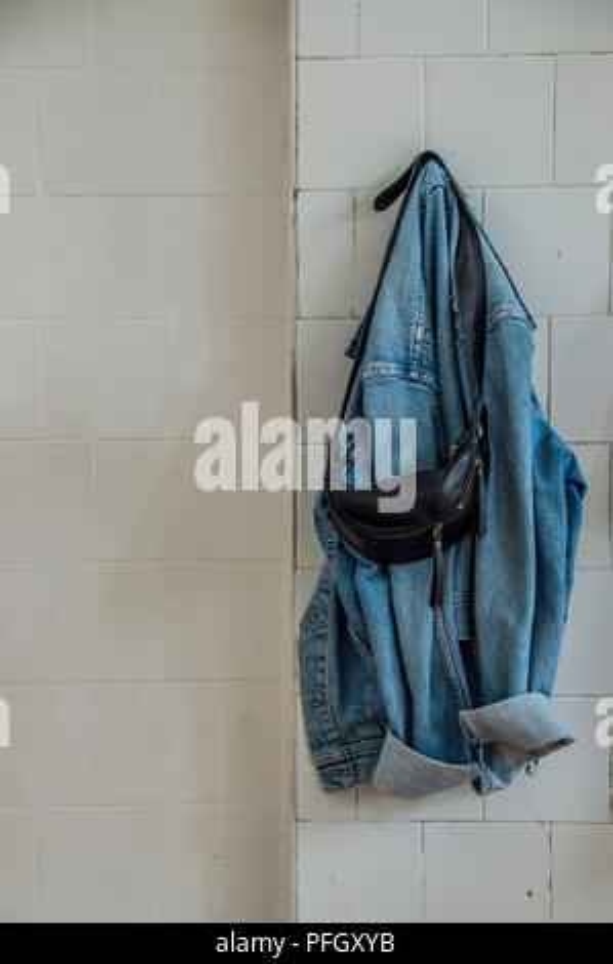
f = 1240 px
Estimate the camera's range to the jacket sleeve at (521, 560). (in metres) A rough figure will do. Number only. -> 1.46
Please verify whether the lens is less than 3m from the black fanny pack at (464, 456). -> Yes.
